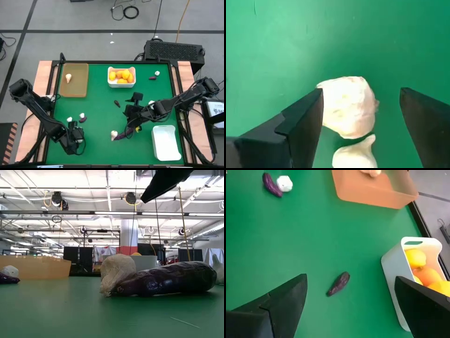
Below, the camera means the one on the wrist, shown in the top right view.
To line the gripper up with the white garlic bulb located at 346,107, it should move 0.8 centimetres to the left and 1.1 centimetres down.
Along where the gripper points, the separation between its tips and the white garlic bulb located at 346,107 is 0.8 centimetres.
